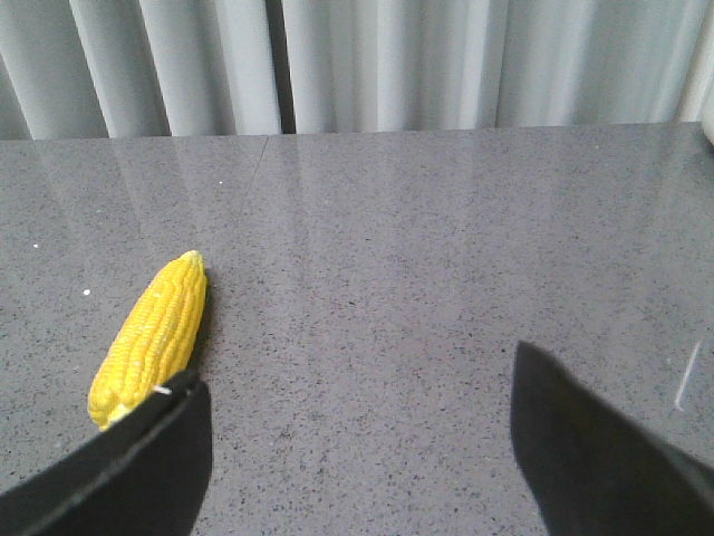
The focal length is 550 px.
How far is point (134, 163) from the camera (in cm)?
68.8
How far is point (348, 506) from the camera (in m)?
0.312
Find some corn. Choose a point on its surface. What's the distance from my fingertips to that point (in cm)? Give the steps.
Where the fingertips would meet: at (367, 405), depth ≈ 11.7 cm
Corn: at (152, 346), depth ≈ 35.6 cm
Forward = object depth − fingertip depth = 35.6 − 11.7 = 23.9 cm
Right of the fingertips ≈ -13.3 cm
Down from the fingertips ≈ 2.7 cm
Distance = √(forward² + right² + down²) = √(23.9² + (-13.3)² + 2.7²) = 27.5 cm
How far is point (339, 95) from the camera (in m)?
0.739
